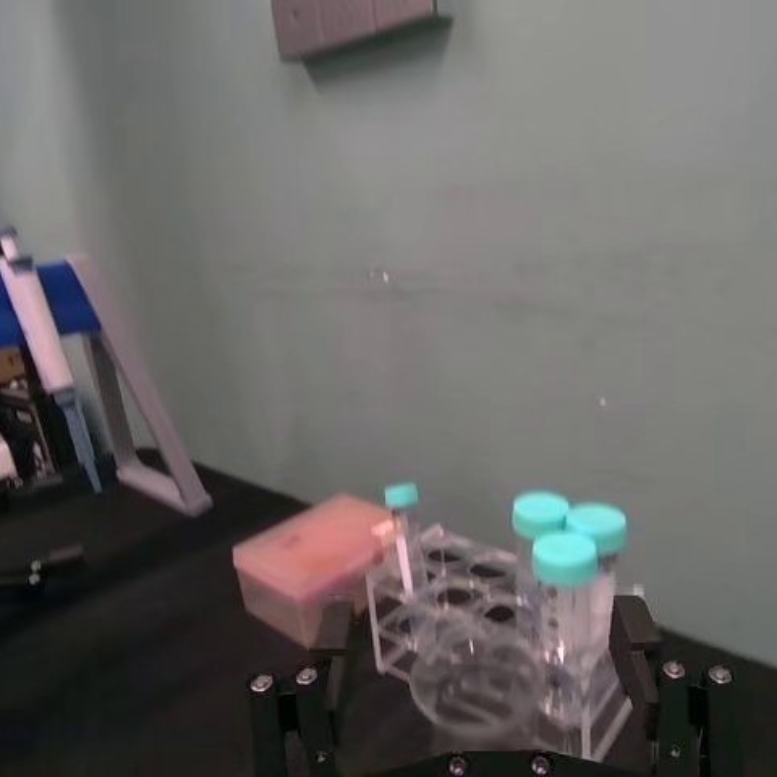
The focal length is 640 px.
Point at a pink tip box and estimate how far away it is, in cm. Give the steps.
Position in the image: (311, 562)
Endpoints: (246, 609), (384, 540)
Size in pixels = sqrt((384 - 246)**2 + (609 - 540)**2) = 154 px
Physical size ~ 12.2 cm
Depth = focal length * physical size / size in pixels = 640 * 12.2 / 154 = 50.7 cm
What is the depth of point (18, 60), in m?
1.393
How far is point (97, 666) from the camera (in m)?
0.458
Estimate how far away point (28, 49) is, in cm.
135.2
